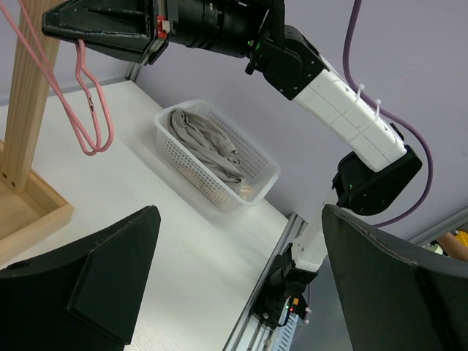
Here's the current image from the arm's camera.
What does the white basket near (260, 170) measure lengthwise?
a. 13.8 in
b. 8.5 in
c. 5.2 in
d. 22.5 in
a
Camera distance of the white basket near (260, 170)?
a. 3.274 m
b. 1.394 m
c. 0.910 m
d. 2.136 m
c
